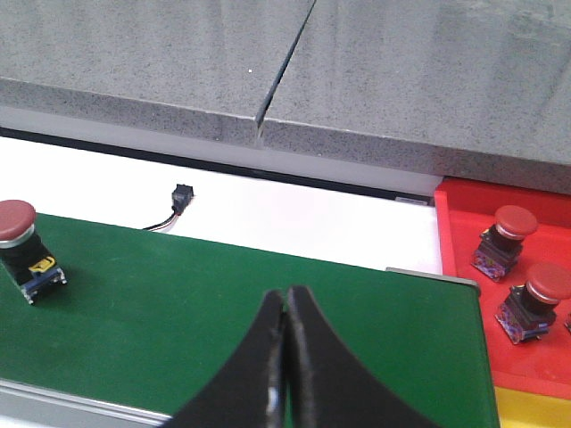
How far across, left or right, is the red button at (16, 213) from the jaws? In millimeters, please. Use signs: + is right.
-185
How far should I advance the hand so its fingertips are level with the small black plug? In millimeters, please.
386
Please say if the red tray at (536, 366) is on the left or right of the tool.
right
How far forward along the gripper's axis does the red tray sit relative to the gripper's fingertips? In millimeters, please.
217
